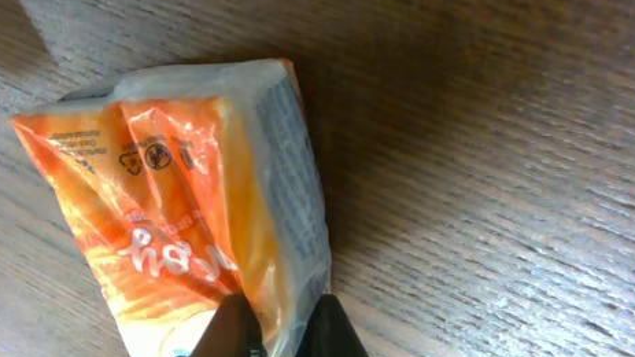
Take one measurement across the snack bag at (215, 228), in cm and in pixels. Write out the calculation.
True size ≈ 5.2 cm
Opposite edges: (87, 260), (322, 203)
Size in pixels = √((322 - 87)² + (260 - 203)²) = 242 px
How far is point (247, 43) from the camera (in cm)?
8.7
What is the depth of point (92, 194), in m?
0.09
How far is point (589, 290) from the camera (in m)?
0.08
